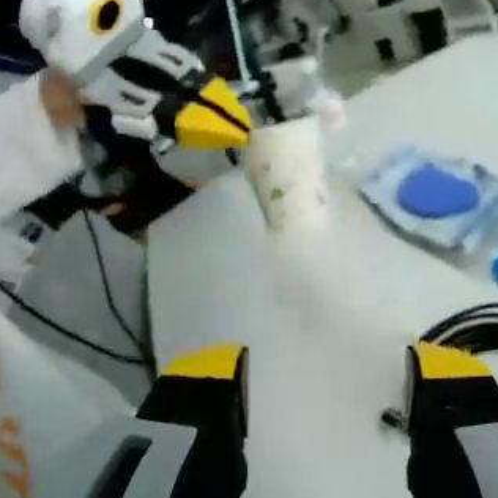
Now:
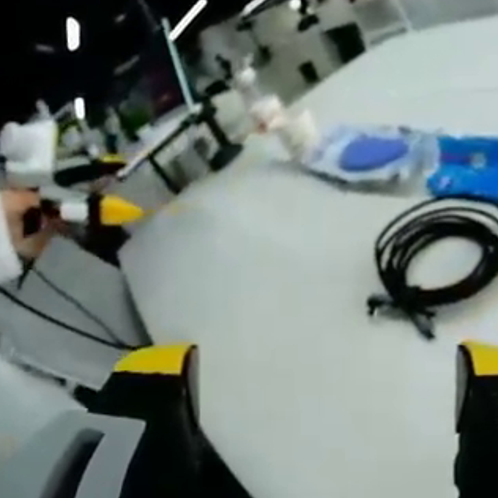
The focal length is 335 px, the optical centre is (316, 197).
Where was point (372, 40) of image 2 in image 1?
[456, 30]
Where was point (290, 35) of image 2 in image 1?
[372, 9]
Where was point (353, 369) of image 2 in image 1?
[345, 479]
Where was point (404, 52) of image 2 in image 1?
[490, 58]
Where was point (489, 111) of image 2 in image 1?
out of view
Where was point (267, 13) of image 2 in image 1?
out of view
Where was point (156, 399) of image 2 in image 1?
on the gripper
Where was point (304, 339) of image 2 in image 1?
[306, 423]
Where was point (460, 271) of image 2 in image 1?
out of view
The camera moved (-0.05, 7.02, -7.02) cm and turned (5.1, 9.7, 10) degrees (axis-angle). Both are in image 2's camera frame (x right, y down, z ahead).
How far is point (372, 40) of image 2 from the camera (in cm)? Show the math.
Match in image 1: (456, 30)
Lens distortion: too large to triangulate
Depth ~ 279.4 cm
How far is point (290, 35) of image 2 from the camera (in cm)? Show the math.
Match in image 1: (372, 9)
Lens distortion: too large to triangulate
Depth ~ 425.1 cm
